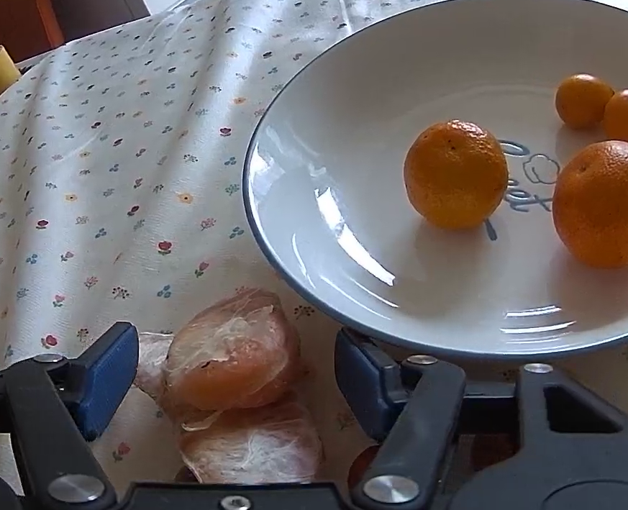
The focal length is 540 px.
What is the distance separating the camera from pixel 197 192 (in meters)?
0.26

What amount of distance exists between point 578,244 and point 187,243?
0.535 ft

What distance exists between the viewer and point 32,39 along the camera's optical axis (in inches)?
34.24

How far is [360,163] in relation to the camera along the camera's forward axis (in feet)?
0.74

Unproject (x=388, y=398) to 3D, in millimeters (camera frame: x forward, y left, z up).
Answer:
(90, -13, -25)

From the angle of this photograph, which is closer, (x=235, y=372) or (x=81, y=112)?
(x=235, y=372)

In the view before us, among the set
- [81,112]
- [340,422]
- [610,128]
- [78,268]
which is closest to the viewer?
[340,422]

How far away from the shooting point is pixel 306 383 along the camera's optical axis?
0.17m

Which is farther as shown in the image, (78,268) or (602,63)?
(78,268)

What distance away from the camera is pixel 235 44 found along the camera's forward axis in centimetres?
34.5

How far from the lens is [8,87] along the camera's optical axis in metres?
0.46

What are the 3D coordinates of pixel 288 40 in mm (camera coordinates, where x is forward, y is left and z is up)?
(344, 15, 145)

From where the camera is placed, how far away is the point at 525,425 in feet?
0.24

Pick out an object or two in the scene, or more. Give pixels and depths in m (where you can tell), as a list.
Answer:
- small red fruit (359, 463)
- white bowl (291, 190): 0.202 m

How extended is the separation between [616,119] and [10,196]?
1.149 feet

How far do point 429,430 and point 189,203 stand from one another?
0.662 ft

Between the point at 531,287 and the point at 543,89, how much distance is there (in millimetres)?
106

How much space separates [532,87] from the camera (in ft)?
0.74
